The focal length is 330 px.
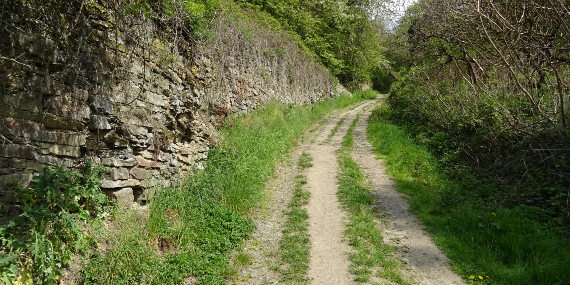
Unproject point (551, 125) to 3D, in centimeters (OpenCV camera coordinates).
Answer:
(521, -34, 642)

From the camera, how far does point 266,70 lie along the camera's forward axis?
1241cm

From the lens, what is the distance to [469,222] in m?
5.40

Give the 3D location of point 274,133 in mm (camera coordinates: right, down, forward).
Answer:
(-317, -260, 9734)

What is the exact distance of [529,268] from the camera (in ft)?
13.9

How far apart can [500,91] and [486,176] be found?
9.65 ft

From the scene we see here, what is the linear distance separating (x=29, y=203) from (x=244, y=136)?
518 centimetres

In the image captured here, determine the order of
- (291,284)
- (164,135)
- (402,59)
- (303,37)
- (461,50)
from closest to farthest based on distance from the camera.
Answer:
(291,284), (164,135), (461,50), (402,59), (303,37)

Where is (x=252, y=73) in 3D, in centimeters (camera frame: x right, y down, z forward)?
(-108, -229, 1095)

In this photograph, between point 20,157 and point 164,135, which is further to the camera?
point 164,135

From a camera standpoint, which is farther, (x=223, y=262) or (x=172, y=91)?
(x=172, y=91)

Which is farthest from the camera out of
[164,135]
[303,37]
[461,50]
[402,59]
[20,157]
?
[303,37]

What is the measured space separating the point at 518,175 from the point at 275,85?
28.8 ft

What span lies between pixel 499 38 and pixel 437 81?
595 centimetres

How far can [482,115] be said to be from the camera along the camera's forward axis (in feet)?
28.0

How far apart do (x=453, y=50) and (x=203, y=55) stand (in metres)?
7.59

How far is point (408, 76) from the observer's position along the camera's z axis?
1584cm

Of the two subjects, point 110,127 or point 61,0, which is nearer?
point 61,0

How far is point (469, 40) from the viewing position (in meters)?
6.61

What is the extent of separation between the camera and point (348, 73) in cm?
2662

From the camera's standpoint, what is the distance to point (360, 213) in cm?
603

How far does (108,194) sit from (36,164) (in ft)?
3.15

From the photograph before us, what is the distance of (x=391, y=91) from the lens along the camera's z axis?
18.8 metres
